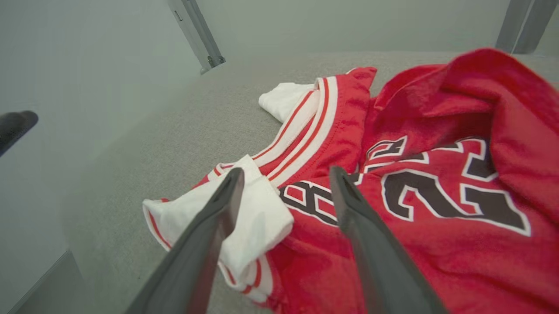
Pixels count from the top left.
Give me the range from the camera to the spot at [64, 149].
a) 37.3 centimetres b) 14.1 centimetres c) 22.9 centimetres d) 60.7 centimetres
d) 60.7 centimetres
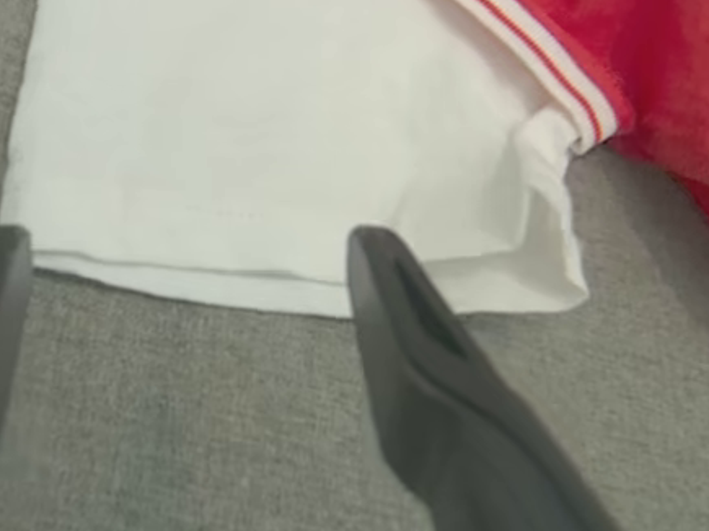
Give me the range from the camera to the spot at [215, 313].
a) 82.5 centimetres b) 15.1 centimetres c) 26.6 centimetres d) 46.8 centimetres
b) 15.1 centimetres
